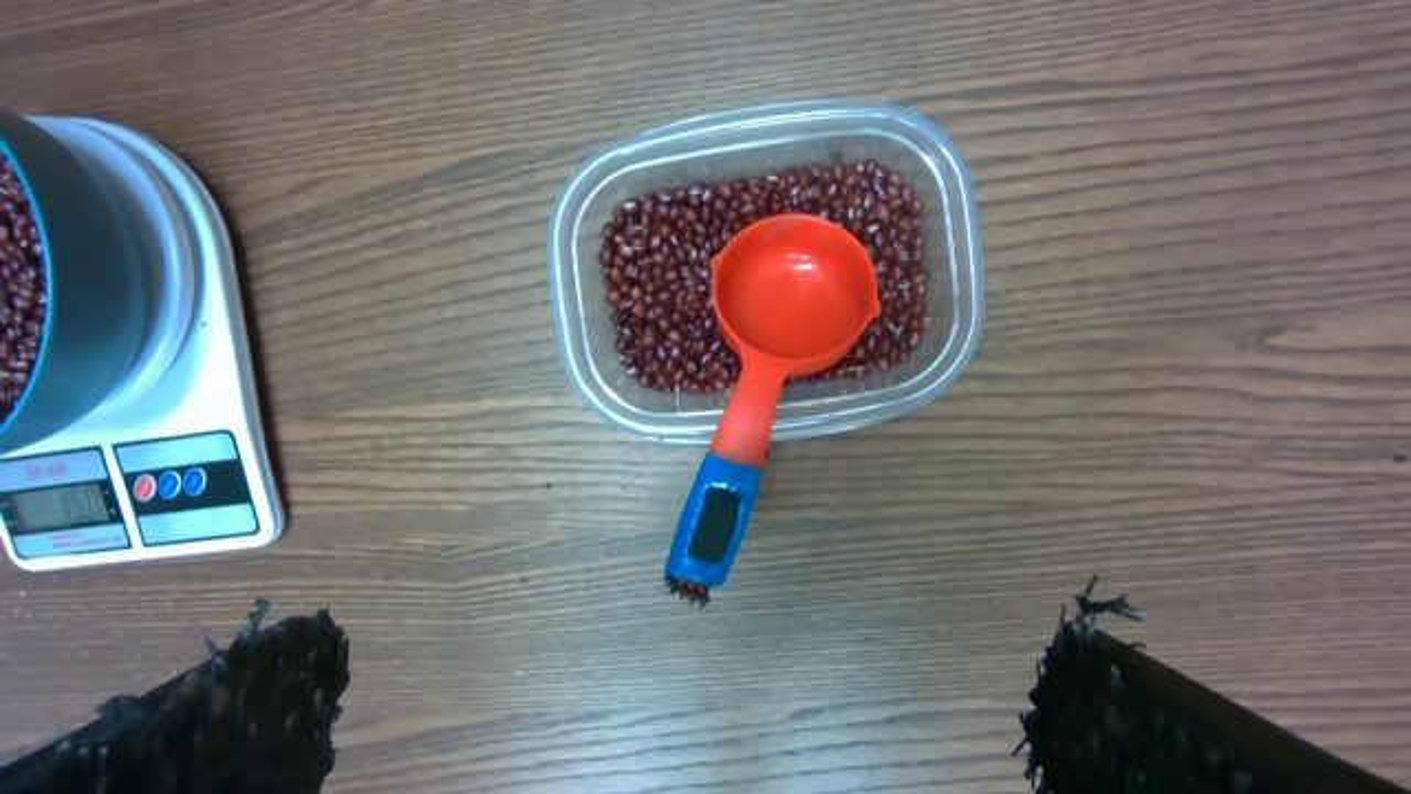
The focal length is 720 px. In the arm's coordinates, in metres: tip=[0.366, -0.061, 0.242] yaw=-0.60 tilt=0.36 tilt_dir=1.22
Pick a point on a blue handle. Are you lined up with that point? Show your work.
Blue handle: at (728, 481)
Going straight down, the gripper lands at: (743, 453)
Error right in the picture ≈ -0.005 m
Error up in the picture ≈ -0.010 m
Picture right, in the arm's axes = (cos(yaw), sin(yaw)) = (cos(-0.60), sin(-0.60)) = (0.825, -0.565)
Picture up, in the arm's axes = (-sin(yaw), cos(yaw)) = (0.565, 0.825)
Move = error right · picture right + error up · picture up = -0.005 · (0.825, -0.565) + (-0.010) · (0.565, 0.825) = (-0.010, -0.005) m
New position = tip + move = (0.366, -0.061) + (-0.010, -0.005) = (0.356, -0.066) m
Length of the move = √((-0.010)² + (-0.005)²) = 0.011 m
Lined up (within 0.02 m)? 0.011 < 0.02, so yes
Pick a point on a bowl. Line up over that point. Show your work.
Bowl: at (737, 144)
Going straight down, the gripper lands at: (743, 453)
Error right in the picture ≈ -0.004 m
Error up in the picture ≈ 0.115 m
Picture right, in the arm's axes = (cos(yaw), sin(yaw)) = (cos(-0.60), sin(-0.60)) = (0.825, -0.565)
Picture up, in the arm's axes = (-sin(yaw), cos(yaw)) = (0.565, 0.825)
Move = error right · picture right + error up · picture up = -0.004 · (0.825, -0.565) + 0.115 · (0.565, 0.825) = (0.062, 0.097) m
New position = tip + move = (0.366, -0.061) + (0.062, 0.097) = (0.428, 0.036) m
Length of the move = √(0.062² + 0.097²) = 0.115 m
Lined up before the move (within 0.02 m)? 0.115 ≥ 0.02, so no
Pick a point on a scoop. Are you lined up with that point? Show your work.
Scoop: at (796, 276)
Going straight down, the gripper lands at: (743, 453)
Error right in the picture ≈ 0.019 m
Error up in the picture ≈ 0.066 m
Picture right, in the arm's axes = (cos(yaw), sin(yaw)) = (cos(-0.60), sin(-0.60)) = (0.825, -0.565)
Picture up, in the arm's axes = (-sin(yaw), cos(yaw)) = (0.565, 0.825)
Move = error right · picture right + error up · picture up = 0.019 · (0.825, -0.565) + 0.066 · (0.565, 0.825) = (0.053, 0.044) m
New position = tip + move = (0.366, -0.061) + (0.053, 0.044) = (0.419, -0.017) m
Length of the move = √(0.053² + 0.044²) = 0.069 m
Lined up (within 0.02 m)? 0.069 ≥ 0.02, so no
